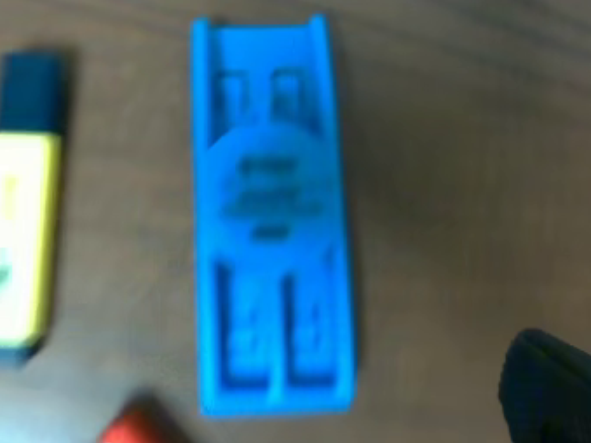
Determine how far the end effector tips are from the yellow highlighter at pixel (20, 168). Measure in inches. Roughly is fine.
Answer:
That's about 6 inches.
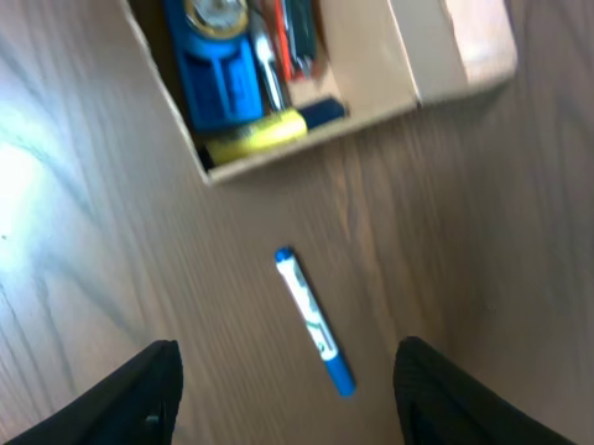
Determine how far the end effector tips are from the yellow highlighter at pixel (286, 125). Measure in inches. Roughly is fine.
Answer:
That's about 9 inches.
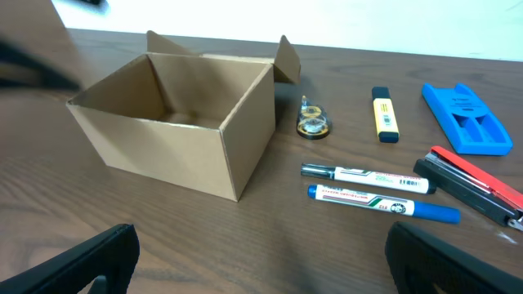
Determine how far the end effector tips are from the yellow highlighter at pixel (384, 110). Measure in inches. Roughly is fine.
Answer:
That's about 13 inches.
